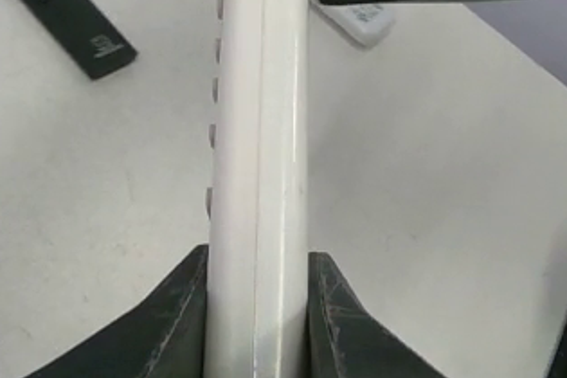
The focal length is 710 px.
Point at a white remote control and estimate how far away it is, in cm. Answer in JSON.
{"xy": [256, 315], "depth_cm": 10.4}
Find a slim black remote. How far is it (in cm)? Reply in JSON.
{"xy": [71, 18], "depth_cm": 46.7}
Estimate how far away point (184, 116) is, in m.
0.478
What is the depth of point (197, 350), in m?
0.090
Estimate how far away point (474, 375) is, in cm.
46.4
